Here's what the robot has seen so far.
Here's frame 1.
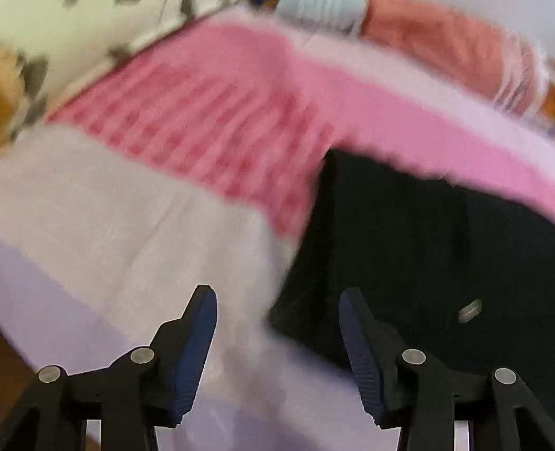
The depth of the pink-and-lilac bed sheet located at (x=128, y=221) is 22 centimeters.
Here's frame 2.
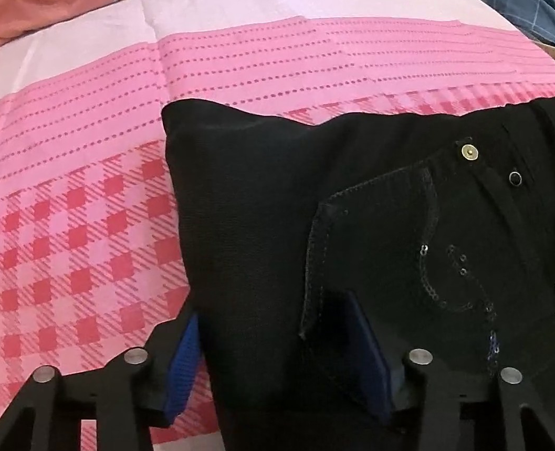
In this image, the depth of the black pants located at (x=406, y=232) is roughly 14 centimeters.
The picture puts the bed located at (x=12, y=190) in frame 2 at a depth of 16 centimeters.
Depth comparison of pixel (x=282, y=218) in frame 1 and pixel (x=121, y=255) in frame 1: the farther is pixel (x=282, y=218) in frame 1.
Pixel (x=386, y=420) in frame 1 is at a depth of 6 centimeters.
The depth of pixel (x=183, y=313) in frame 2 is 11 centimeters.
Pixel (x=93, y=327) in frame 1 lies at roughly 17 centimeters from the camera.
